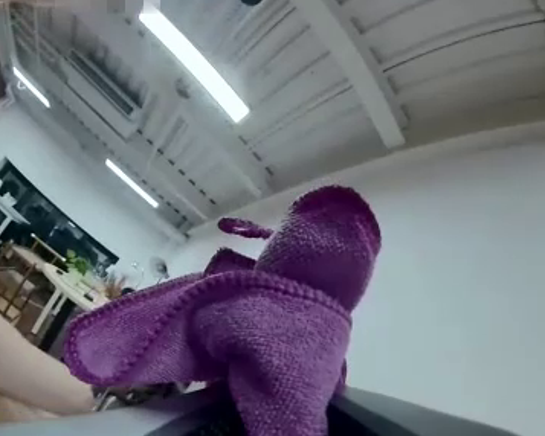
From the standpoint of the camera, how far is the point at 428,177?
128.0cm

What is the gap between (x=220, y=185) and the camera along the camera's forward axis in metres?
3.434

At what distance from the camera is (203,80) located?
1.617 meters

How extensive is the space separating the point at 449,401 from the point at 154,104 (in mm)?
3688

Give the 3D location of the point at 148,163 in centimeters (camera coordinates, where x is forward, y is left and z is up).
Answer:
(345.8, 190.2, 89.1)

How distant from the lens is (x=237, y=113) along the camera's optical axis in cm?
171.1

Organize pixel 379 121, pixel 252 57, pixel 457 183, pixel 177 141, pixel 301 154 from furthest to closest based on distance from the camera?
pixel 177 141, pixel 301 154, pixel 252 57, pixel 379 121, pixel 457 183

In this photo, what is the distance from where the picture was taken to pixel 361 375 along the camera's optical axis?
2.354 feet

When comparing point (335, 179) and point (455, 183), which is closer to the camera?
point (455, 183)

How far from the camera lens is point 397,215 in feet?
4.053

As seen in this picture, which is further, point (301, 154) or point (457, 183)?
point (301, 154)

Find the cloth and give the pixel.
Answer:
(277, 330)

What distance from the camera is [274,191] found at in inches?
102.66

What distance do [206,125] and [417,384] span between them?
2.746 metres

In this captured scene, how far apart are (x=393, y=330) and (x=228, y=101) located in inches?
69.42

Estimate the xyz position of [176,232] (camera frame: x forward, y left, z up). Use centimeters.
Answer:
(447.1, 190.8, -24.2)

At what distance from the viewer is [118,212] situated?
411.0 centimetres

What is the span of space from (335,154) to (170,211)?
364.6cm
